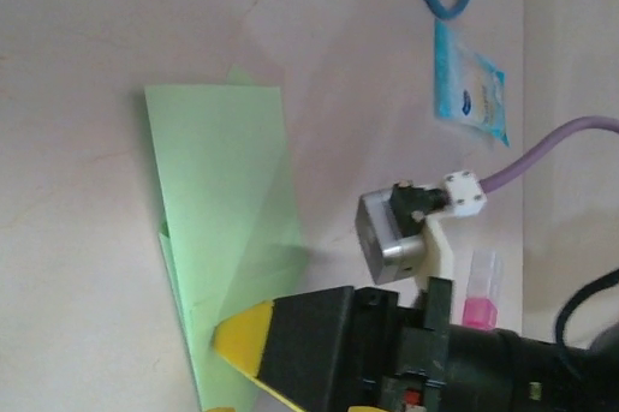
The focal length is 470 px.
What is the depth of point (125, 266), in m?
0.199
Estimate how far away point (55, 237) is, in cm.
17.7
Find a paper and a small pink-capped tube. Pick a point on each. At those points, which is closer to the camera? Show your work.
Paper: pixel (231, 240), depth: about 24.4 cm
Small pink-capped tube: pixel (480, 312), depth: about 49.1 cm
Depths: 24.4 < 49.1
Answer: paper
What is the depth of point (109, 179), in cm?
19.3
